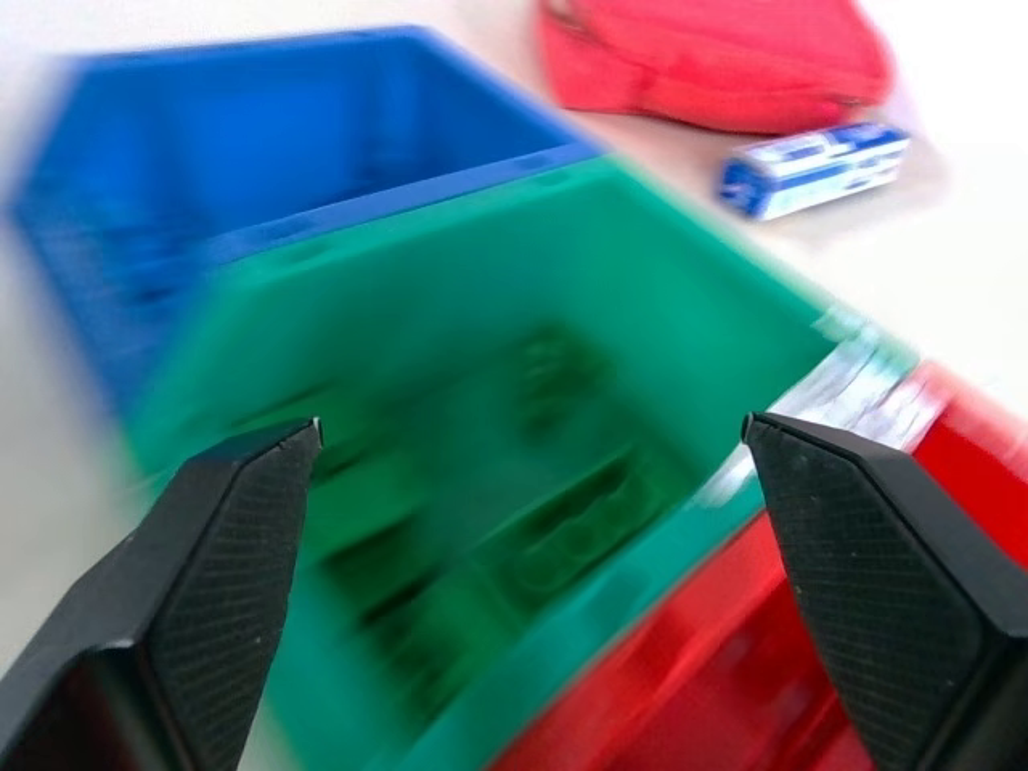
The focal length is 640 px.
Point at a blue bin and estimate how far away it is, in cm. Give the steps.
Position in the image: (187, 161)
Endpoints: (45, 269), (448, 46)
Apparent size = √((448 - 45)² + (269 - 46)²) = 461 px
Physical size ≈ 17.1 cm
Distance = focal length · physical size / apparent size = 640 · 17.1 / 461 = 23.7 cm
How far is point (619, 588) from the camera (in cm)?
11.4
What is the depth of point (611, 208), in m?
0.216
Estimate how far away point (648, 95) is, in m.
0.403
